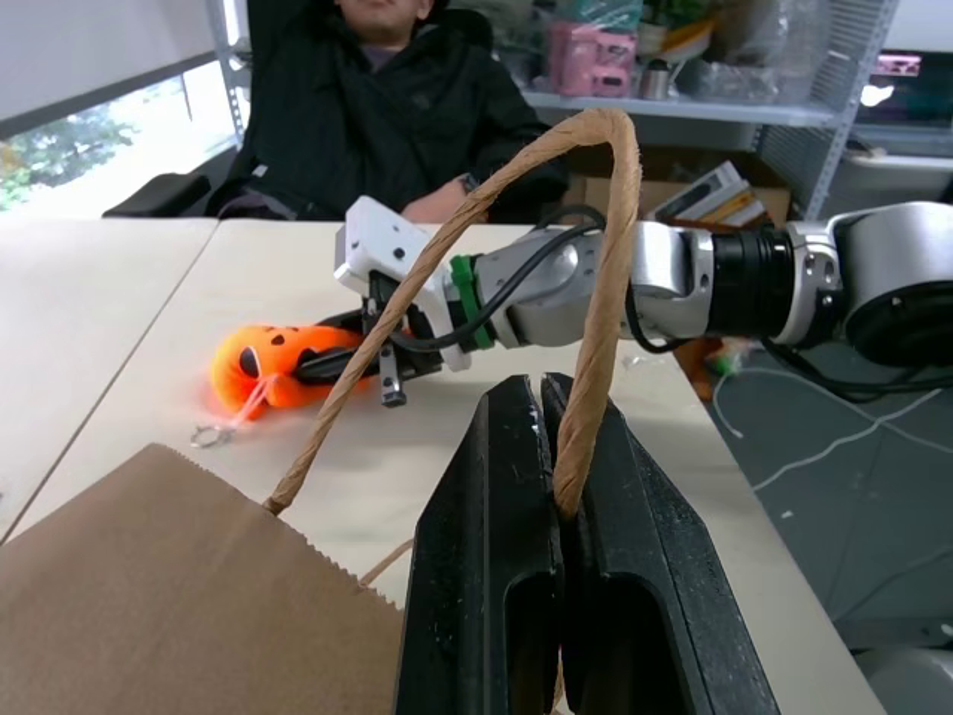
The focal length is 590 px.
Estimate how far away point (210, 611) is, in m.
0.105
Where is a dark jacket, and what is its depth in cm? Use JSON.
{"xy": [338, 133], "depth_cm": 91.0}
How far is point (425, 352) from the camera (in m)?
0.336
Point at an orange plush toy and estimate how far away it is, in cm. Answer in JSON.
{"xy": [262, 353], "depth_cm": 34.3}
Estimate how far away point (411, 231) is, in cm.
35.6
